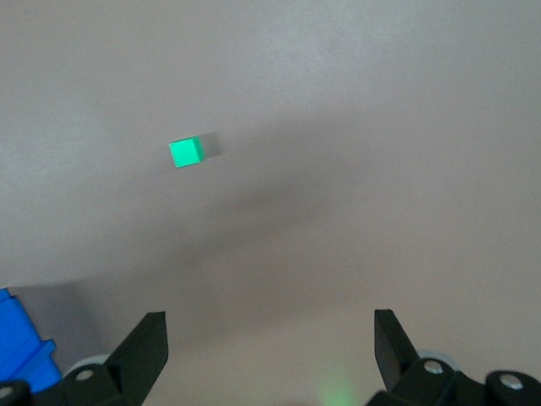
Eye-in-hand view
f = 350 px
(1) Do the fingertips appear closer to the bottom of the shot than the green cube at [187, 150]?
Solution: yes
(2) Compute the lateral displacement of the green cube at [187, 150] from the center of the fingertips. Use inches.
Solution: left by 5.4 inches
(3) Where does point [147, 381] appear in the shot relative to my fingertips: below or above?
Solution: below
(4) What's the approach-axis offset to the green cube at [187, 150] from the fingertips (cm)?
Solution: 34.5 centimetres
